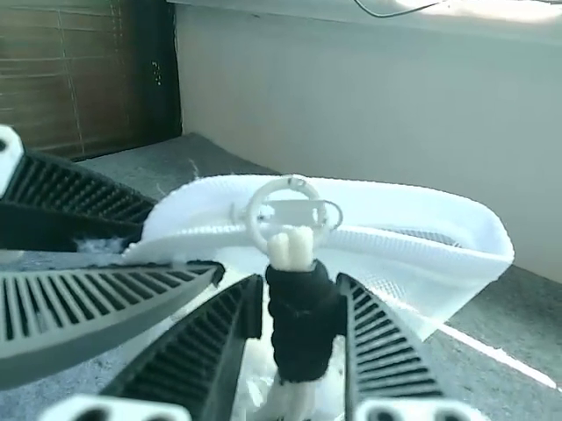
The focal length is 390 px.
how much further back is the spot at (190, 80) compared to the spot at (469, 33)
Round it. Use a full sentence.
The range offset of the spot at (190, 80) beyond the spot at (469, 33) is 0.34 m.
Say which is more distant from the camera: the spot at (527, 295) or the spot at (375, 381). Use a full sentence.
Comparing the spot at (527, 295) with the spot at (375, 381), the object at greater depth is the spot at (527, 295).
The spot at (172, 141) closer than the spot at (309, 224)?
no
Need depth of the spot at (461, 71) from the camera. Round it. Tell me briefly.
The spot at (461, 71) sits 0.43 m from the camera.
